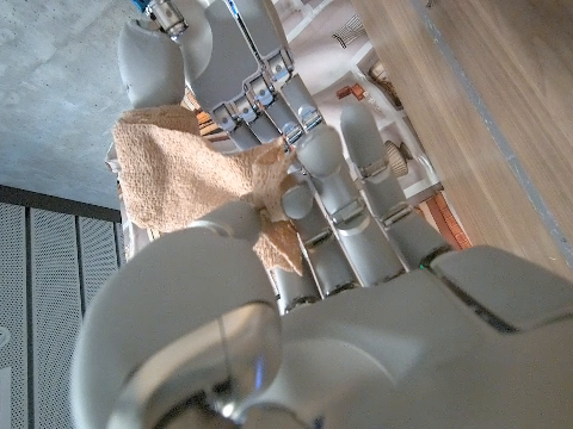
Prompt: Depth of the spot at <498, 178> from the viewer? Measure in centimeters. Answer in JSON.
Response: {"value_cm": 28.3}

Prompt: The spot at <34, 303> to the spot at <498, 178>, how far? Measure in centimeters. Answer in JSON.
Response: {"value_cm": 161.1}

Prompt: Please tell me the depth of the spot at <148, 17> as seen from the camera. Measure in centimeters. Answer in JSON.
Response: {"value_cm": 19.9}

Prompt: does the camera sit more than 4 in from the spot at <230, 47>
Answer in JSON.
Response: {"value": true}

